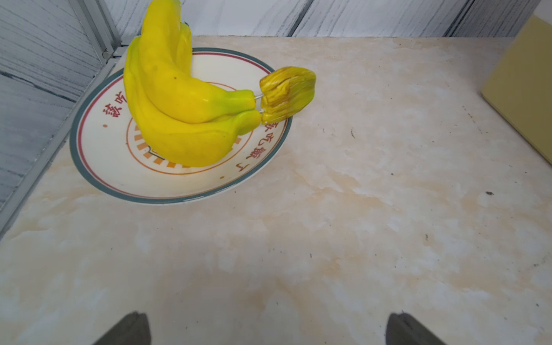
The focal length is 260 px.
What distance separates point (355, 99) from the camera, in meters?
About 0.283m from the camera.
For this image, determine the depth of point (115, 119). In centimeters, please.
About 23.2cm from the camera.
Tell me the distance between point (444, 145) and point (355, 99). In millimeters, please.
About 92mm apart.
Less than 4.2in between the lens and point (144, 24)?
no
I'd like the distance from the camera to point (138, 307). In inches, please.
About 6.1in.
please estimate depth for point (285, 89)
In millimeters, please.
It's roughly 189mm from the lens.
